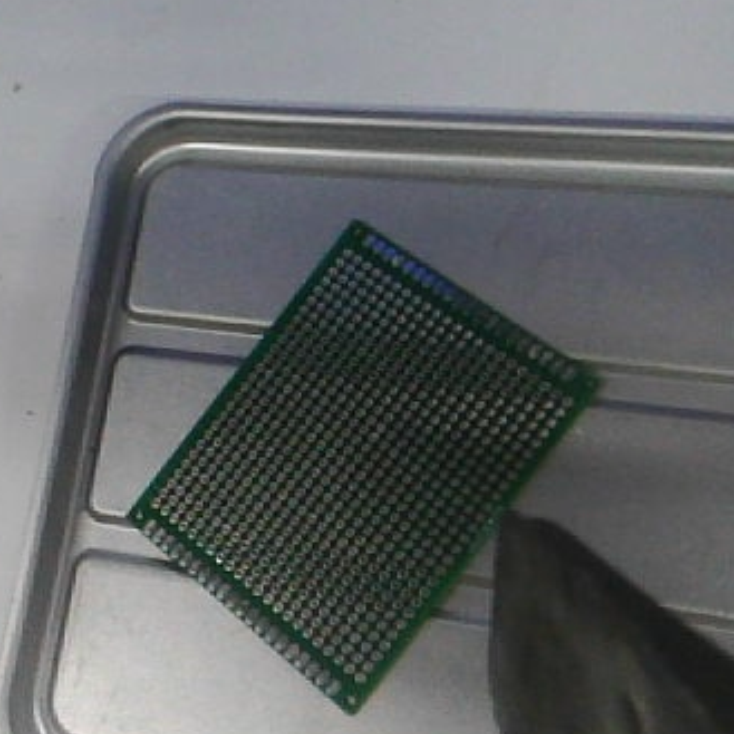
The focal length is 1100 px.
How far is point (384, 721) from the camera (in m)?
0.210
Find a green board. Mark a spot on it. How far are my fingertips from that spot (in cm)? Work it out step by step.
Where the fingertips would meet: at (237, 615), depth ~ 11.7 cm
Green board: at (362, 451), depth ~ 22.4 cm
Ahead = object depth - fingertip depth = 22.4 - 11.7 = 10.7 cm
Right of the fingertips ~ 2.8 cm
Down from the fingertips ~ -0.4 cm
Distance = sqrt(ahead**2 + right**2 + down**2) = sqrt(10.7**2 + 2.8**2 + (-0.4)**2) = 11.1 cm
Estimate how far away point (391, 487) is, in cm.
22.0
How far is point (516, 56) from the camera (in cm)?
24.0
